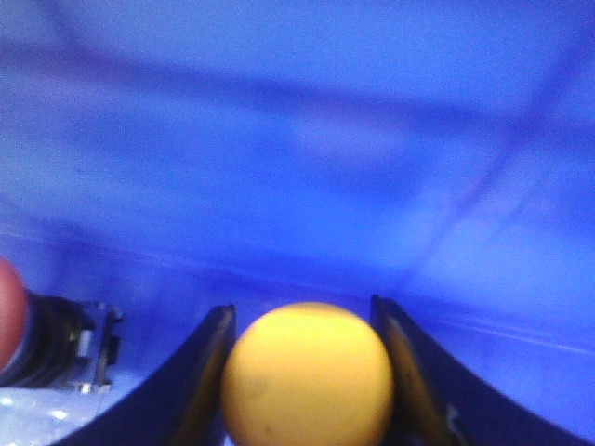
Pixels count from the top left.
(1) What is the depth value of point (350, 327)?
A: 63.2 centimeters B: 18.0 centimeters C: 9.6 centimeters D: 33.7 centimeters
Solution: C
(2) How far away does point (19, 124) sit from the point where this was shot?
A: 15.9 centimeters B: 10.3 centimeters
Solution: B
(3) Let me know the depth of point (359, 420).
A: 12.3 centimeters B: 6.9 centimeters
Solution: B
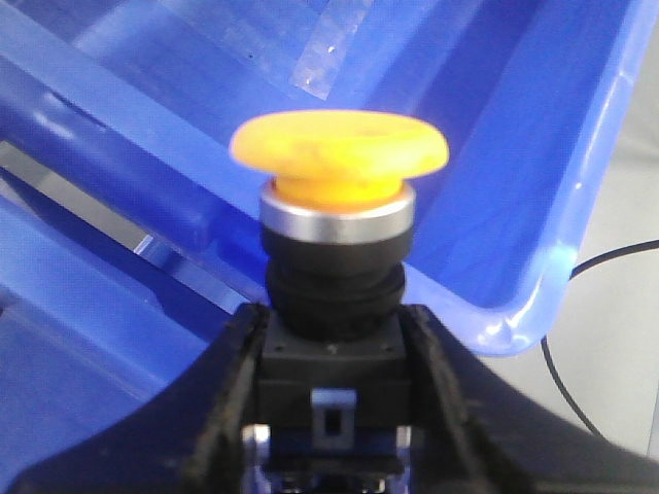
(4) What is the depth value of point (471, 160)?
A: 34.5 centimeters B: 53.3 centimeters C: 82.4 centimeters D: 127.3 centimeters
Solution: A
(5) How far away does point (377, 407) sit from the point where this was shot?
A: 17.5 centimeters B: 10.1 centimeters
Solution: B
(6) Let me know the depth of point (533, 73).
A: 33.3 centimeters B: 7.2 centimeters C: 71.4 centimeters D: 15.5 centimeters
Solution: A
